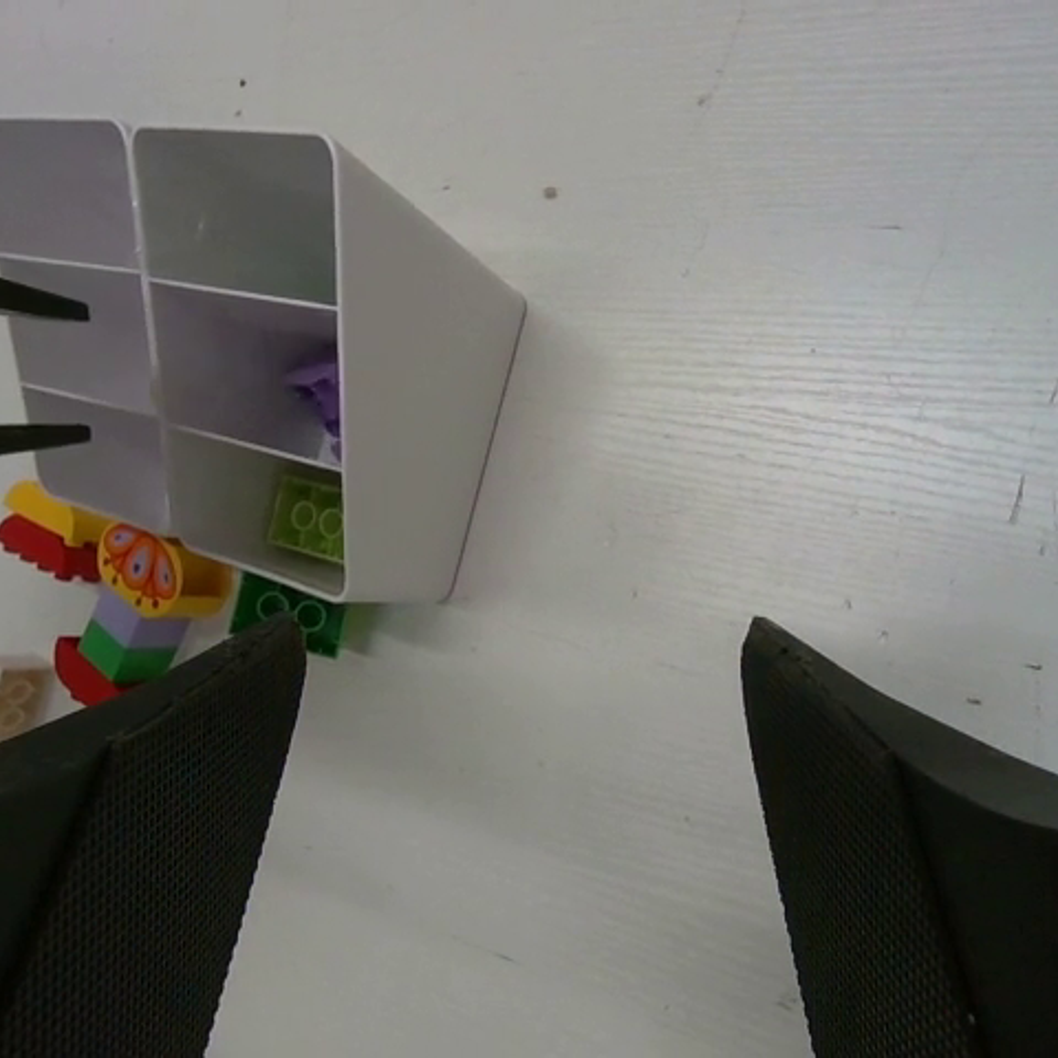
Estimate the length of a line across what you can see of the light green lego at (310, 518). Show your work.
Actual span ≈ 3.1 cm
Endpoints: (304, 551), (318, 484)
Span in pixels = √((318 − 304)² + (551 − 484)²) = 68 px
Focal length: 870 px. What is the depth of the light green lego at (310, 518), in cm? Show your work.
Depth = focal length × actual span / span in pixels = 870 × 3.1 / 68 = 39.7 cm
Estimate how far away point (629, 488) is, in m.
0.35
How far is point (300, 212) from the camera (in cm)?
33.8
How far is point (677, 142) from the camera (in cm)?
35.6
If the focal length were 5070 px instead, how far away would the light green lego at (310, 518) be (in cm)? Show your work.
Depth = focal length × actual span / span in pixels = 5070 × 3.1 / 68 = 231.1 cm
